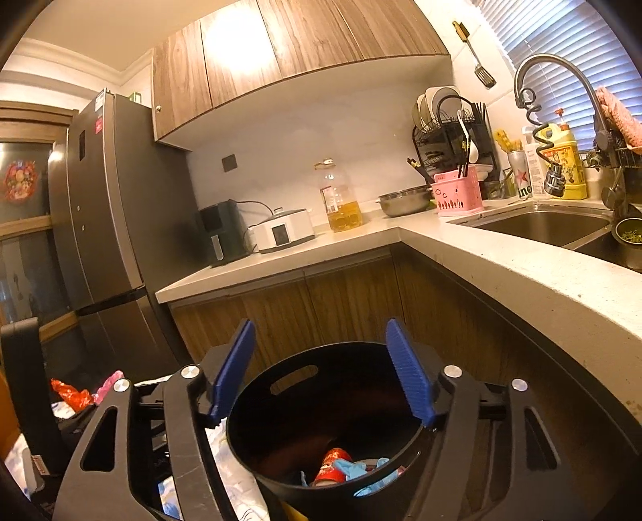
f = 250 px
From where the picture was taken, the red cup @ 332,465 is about 257 millimeters away.
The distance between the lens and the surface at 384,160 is 1238 millimeters.
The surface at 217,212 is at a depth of 1144 millimeters.
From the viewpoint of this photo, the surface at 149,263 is 884 millimeters away.
